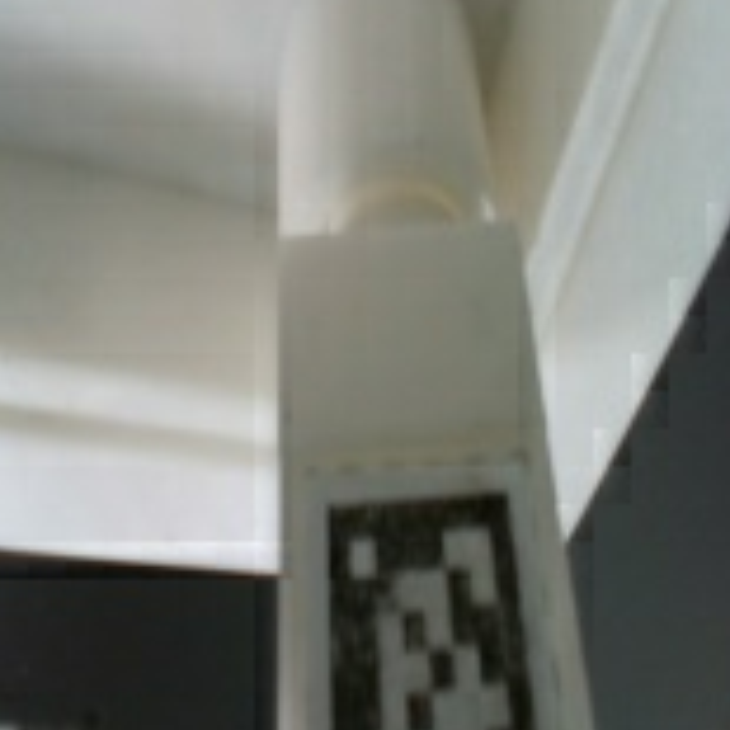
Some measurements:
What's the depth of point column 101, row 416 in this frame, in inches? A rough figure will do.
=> Approx. 5in.
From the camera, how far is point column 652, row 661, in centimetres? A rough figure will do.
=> Approx. 24cm.
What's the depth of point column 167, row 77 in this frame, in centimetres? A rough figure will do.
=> Approx. 12cm.
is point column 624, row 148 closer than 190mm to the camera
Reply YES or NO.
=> YES.
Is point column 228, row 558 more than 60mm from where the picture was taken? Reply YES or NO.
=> YES.
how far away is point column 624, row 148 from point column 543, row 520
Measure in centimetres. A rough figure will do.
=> Approx. 3cm.
